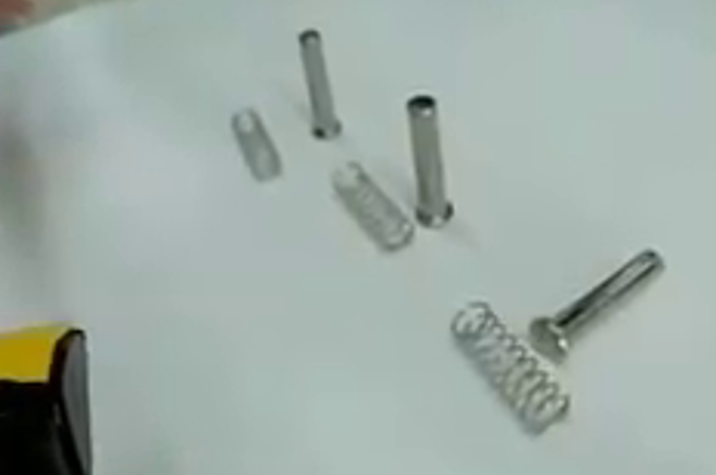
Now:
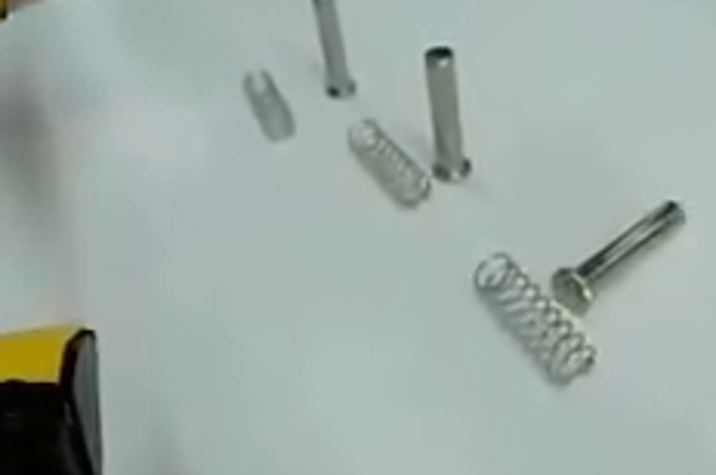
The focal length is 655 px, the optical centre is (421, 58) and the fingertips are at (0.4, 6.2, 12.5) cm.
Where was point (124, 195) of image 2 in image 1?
[112, 229]
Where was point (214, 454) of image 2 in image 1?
out of view
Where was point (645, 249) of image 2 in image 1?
[623, 298]
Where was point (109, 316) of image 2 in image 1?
[98, 327]
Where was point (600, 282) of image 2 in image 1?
[577, 331]
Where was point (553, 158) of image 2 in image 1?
[535, 205]
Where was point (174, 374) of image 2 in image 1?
[163, 407]
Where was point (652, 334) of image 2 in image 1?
[631, 382]
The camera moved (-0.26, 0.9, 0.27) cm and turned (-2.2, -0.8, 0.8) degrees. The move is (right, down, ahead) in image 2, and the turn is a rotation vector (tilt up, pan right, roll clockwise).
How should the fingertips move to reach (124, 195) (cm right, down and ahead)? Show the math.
Match in image 1: (112, 229)
Lens distortion: too large to triangulate
Depth: about 28.4 cm
Right of the camera: about -14.1 cm
Down from the camera: about 6.6 cm
From the fingertips = (right, down, depth) - fingertips = (-14.1, 6.6, 28.4) - (0.4, 6.2, 12.5) = (-14.5, 0.4, 15.9) cm
Between the fingers? no
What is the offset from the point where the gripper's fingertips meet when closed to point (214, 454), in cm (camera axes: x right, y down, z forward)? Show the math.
Match in image 1: out of view, so can't triangulate
Depth: about 16.2 cm
Right of the camera: about -6.2 cm
Down from the camera: about 11.8 cm
From the fingertips = (right, down, depth) - fingertips = (-6.2, 11.8, 16.2) - (0.4, 6.2, 12.5) = (-6.6, 5.6, 3.7) cm
Between the fingers? no
